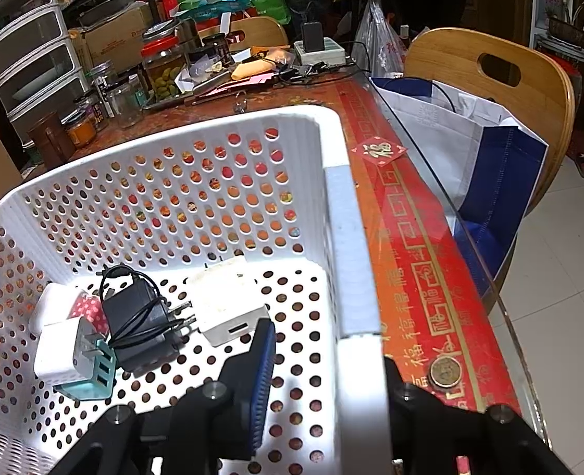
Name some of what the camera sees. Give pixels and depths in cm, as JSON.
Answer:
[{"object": "white perforated basket", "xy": [165, 180], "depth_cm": 20.6}]

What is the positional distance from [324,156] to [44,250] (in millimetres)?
287

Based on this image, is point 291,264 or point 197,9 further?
point 197,9

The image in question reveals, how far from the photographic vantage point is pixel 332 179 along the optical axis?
0.392 feet

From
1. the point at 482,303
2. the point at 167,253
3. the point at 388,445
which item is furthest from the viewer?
the point at 167,253

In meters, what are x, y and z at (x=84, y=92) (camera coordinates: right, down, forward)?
(-0.526, -0.367, 0.623)

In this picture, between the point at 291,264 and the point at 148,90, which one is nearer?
the point at 291,264

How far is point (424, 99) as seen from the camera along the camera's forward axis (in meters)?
0.566

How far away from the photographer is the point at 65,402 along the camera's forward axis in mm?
168

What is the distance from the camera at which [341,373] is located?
0.072 m

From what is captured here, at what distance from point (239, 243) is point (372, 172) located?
0.575 ft

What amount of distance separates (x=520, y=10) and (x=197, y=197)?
2.093m

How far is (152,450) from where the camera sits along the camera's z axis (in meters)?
0.066

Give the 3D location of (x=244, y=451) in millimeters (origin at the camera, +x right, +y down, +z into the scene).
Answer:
(-12, 53, 67)

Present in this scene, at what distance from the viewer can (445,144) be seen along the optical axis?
44.3 centimetres

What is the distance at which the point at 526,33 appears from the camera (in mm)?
1232

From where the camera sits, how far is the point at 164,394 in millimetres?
170

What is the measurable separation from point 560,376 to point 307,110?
1146 millimetres
